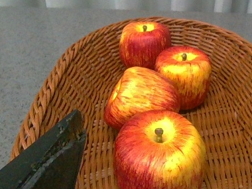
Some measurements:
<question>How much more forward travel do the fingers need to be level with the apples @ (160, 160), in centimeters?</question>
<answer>4.0 centimeters</answer>
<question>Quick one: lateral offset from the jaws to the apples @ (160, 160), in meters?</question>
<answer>left by 0.012 meters</answer>
